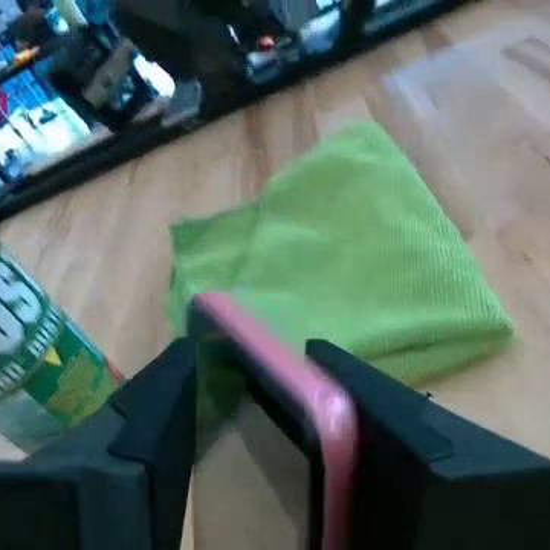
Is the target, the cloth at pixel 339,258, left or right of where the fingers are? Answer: right
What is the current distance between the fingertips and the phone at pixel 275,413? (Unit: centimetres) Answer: 2.6 centimeters
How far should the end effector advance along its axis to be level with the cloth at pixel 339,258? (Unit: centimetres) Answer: 17.0 centimeters
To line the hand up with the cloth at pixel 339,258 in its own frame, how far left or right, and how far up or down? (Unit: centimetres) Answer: 6.2 centimeters to the right, 2.9 centimeters down
